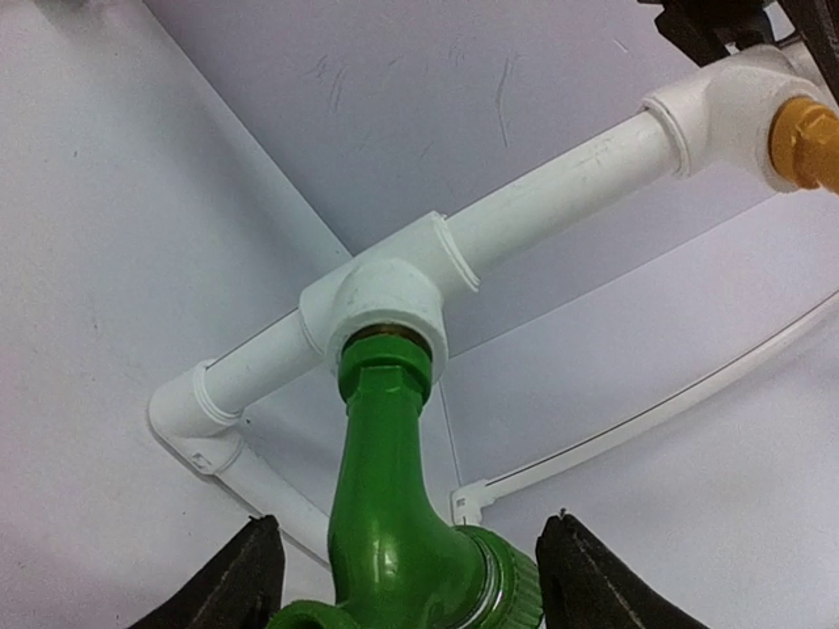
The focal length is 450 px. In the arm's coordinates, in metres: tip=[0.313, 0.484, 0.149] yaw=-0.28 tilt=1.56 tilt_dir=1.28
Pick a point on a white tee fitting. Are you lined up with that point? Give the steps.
White tee fitting: at (380, 308)
Spot straight below the gripper: (420, 541)
Offset right in the image ≈ -0.032 m
Offset up in the image ≈ 0.056 m
Image right, in the arm's axes = (cos(yaw), sin(yaw)) = (cos(-0.28), sin(-0.28)) = (0.961, -0.276)
Image up, in the arm's axes = (-sin(yaw), cos(yaw)) = (0.276, 0.961)
Move = offset right × image right + offset up × image up = -0.032 × (0.961, -0.276) + 0.056 × (0.276, 0.961) = (-0.015, 0.063) m
New position = tip + move = (0.313, 0.484) + (-0.015, 0.063) = (0.298, 0.547) m
Length of the move = √((-0.015)² + 0.063²) = 0.065 m
Lined up (within 0.02 m)? 0.065 ≥ 0.02, so no
